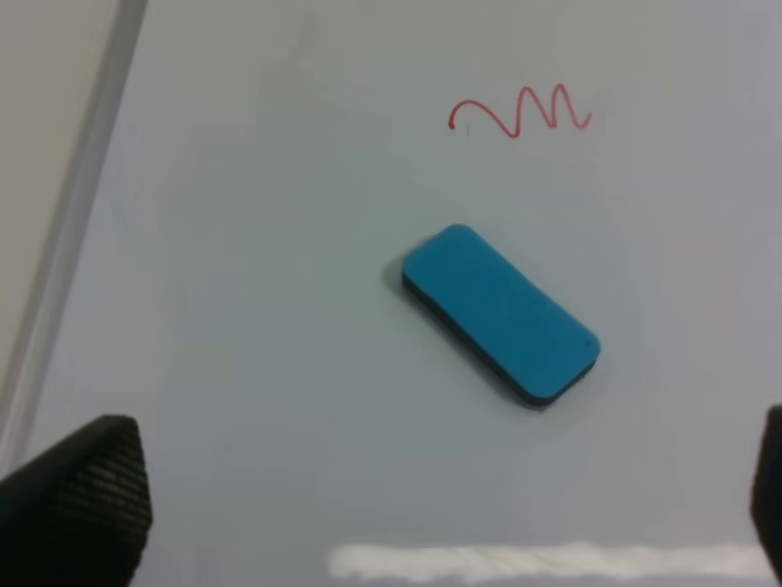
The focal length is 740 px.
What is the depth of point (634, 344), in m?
0.39
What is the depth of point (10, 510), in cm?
9.2
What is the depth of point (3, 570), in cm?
8.7
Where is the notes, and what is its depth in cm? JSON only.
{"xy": [521, 114], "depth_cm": 47.4}
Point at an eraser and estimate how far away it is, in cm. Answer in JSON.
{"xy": [500, 313], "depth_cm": 38.1}
